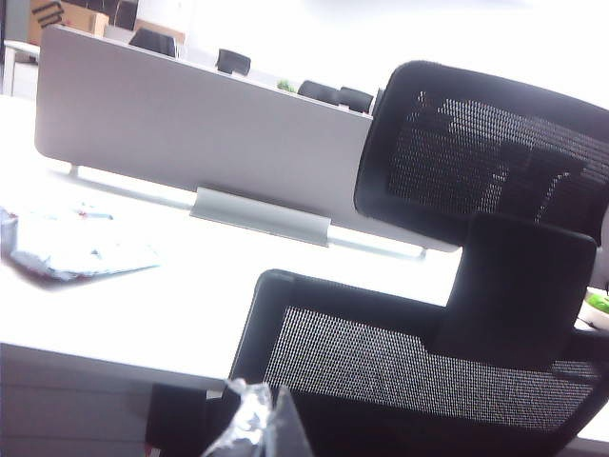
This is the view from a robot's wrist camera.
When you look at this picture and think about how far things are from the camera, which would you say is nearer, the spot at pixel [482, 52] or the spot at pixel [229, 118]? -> spot at pixel [229, 118]
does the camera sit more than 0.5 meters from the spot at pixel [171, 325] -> Yes
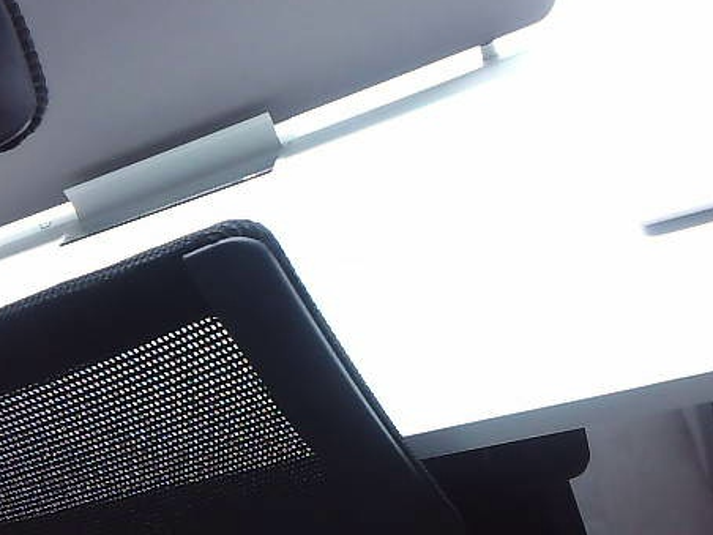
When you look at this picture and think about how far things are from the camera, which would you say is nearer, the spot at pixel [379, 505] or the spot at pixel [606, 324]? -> spot at pixel [379, 505]
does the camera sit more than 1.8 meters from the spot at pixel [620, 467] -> No
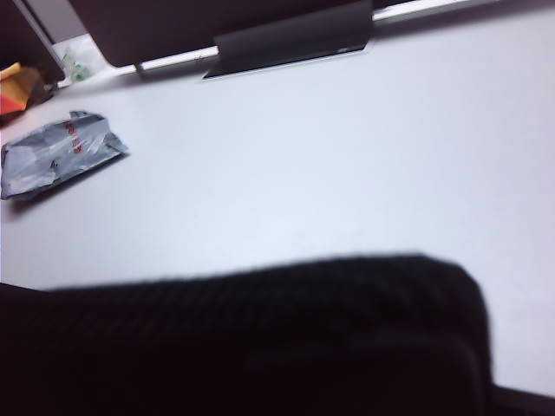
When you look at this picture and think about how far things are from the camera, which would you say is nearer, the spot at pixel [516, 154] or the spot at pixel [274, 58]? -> spot at pixel [516, 154]
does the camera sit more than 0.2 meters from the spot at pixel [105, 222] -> Yes
